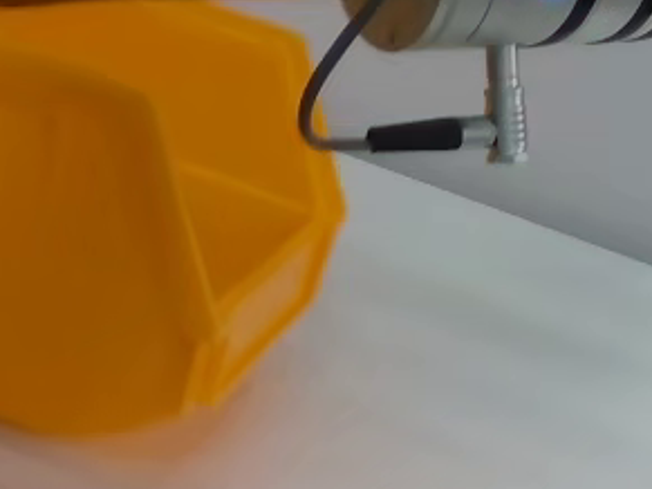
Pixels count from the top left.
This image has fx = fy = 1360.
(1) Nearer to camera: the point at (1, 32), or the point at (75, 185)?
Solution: The point at (75, 185) sits closer.
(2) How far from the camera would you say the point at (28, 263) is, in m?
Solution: Around 0.404 m.
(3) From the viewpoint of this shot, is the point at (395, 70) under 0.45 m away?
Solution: no
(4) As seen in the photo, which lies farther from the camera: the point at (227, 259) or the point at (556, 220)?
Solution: I think the point at (556, 220).
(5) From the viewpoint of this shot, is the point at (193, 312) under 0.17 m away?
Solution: no
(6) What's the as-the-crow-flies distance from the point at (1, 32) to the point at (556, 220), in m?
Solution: About 0.393 m.
